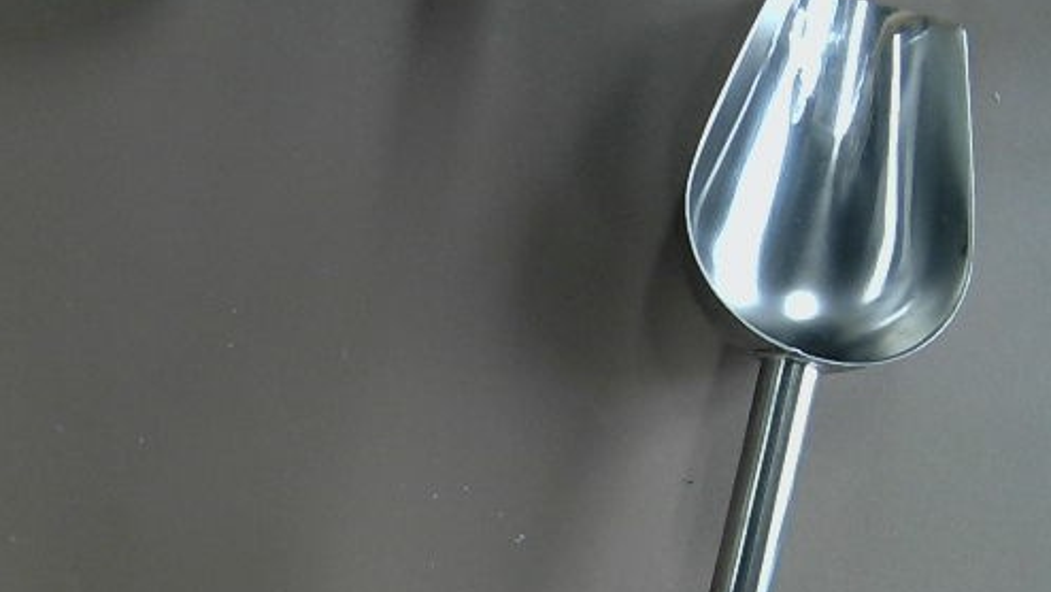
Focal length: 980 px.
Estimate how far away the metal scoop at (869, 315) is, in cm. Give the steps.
True span ≈ 7.8 cm
Edge pixels: (718, 315), (952, 315)
Span in pixels = 952 − 718 = 234 px
Depth = focal length × true span ÷ span in pixels = 980 × 7.8 ÷ 234 = 32.7 cm
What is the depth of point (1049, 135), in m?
0.36
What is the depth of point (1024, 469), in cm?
35.8
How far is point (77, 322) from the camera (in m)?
0.34
